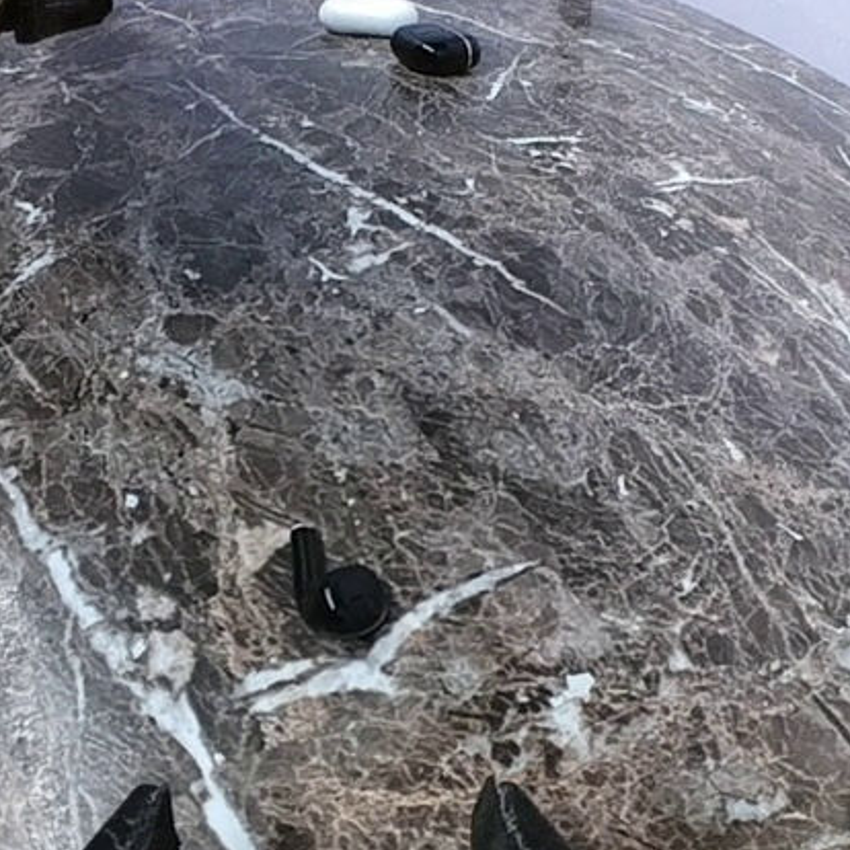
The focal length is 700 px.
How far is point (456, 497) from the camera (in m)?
0.17
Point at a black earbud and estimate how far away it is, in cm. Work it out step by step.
Pixel: (341, 592)
Opposite edges: (306, 623), (349, 563)
Span in pixels = sqrt((349 - 306)**2 + (623 - 563)**2) = 74 px
Real span ~ 1.5 cm
Depth = focal length * real span / span in pixels = 700 * 1.5 / 74 = 14.2 cm
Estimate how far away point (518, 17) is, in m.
0.45
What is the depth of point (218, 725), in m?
0.14
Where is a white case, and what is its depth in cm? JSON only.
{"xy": [368, 13], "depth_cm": 39.7}
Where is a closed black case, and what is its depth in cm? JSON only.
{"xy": [434, 50], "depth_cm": 34.3}
